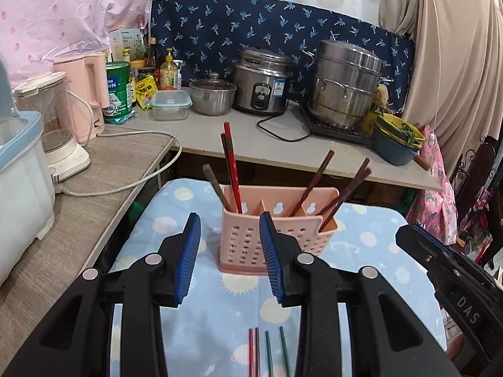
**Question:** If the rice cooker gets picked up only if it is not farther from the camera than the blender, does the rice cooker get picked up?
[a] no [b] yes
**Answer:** a

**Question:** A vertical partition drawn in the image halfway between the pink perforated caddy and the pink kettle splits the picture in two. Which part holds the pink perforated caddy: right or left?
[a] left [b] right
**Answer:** b

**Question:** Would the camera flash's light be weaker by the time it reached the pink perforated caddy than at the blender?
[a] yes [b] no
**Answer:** b

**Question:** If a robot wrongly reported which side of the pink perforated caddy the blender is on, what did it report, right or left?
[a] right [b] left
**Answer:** a

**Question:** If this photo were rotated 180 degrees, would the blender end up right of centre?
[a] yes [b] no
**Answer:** a

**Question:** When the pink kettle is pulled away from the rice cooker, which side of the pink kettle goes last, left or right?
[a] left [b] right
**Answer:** b

